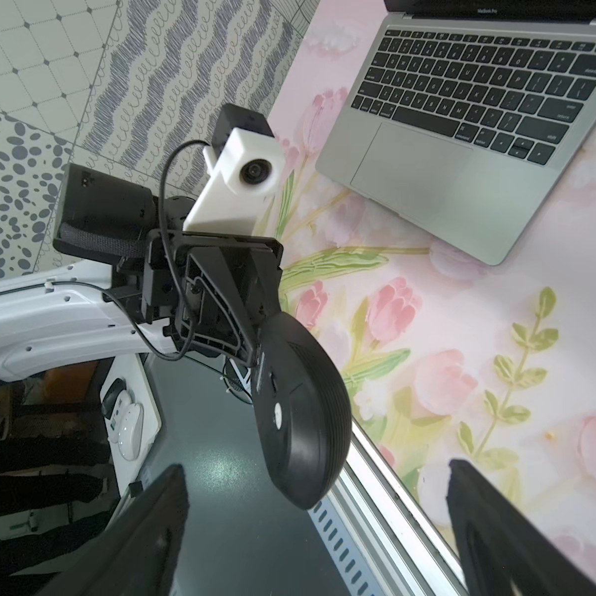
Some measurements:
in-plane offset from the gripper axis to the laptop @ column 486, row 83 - 176 millimeters to the right, 113 millimeters up
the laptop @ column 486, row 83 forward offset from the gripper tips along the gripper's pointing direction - 341 millimeters
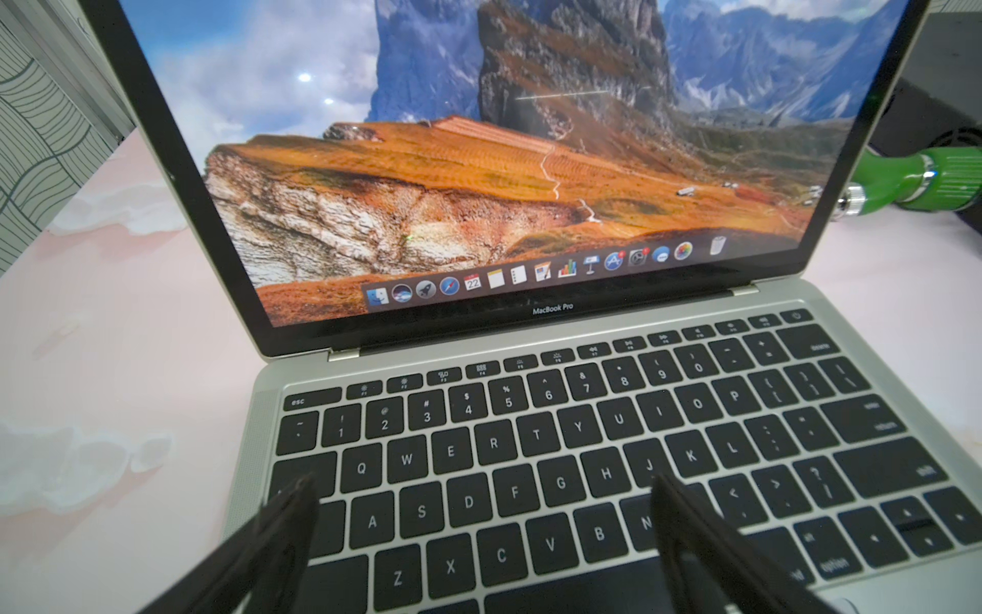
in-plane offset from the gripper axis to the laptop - 11 millimeters to the right, 55 millimeters up
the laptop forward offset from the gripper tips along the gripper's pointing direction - 90 millimeters
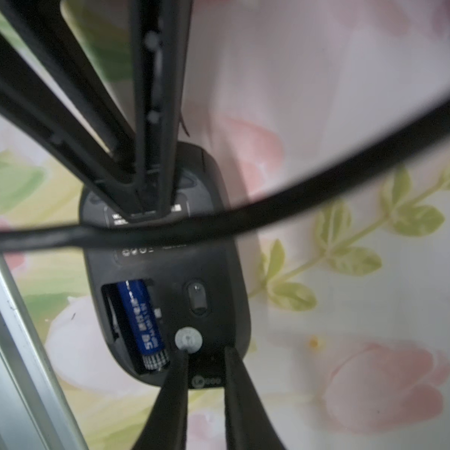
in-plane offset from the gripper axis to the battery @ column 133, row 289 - 27 millimeters to the left, 24 millimeters up
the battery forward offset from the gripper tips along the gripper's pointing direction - 11 millimeters
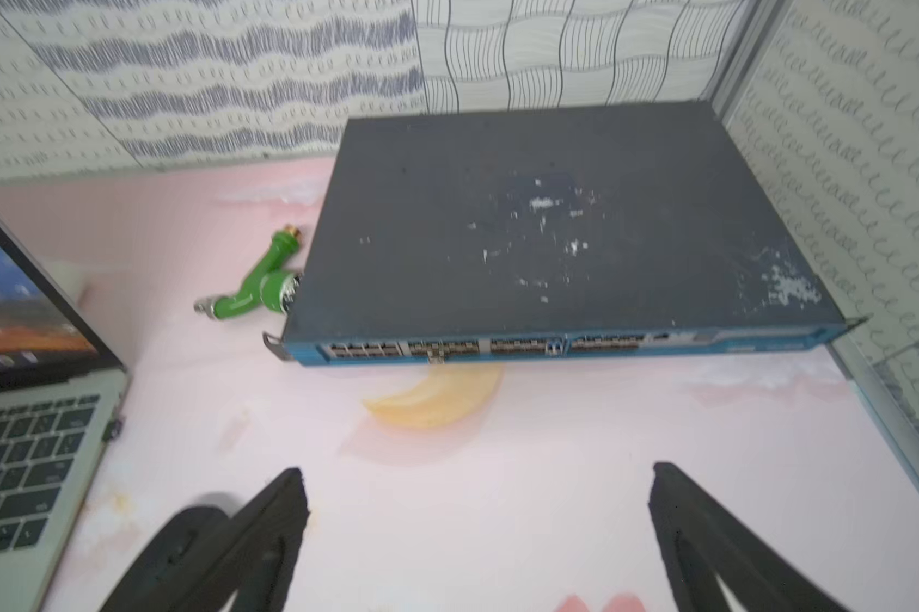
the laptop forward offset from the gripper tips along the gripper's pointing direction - 179 millimeters
